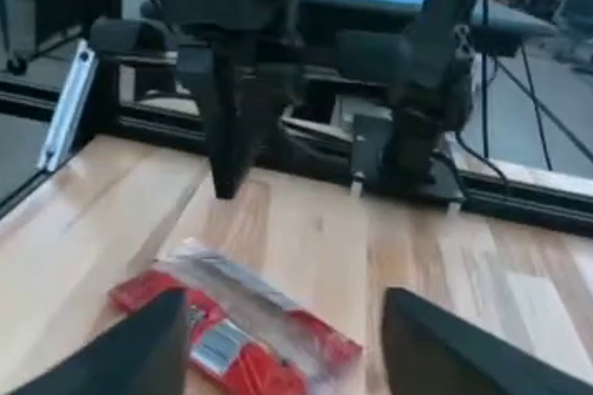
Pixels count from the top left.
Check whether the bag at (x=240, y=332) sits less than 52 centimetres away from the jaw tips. yep
